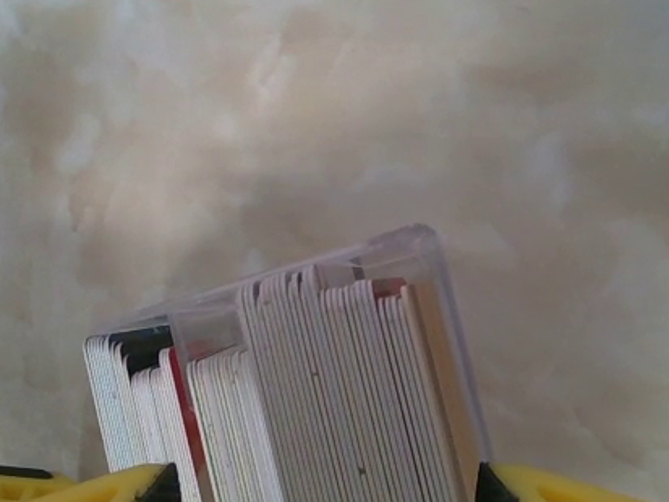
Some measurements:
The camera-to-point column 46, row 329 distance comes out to 23.4 centimeters.
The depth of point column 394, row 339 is 11.6 centimeters.
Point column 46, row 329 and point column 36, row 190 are 5.2 centimeters apart.
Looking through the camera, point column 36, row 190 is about 23.3 centimeters away.
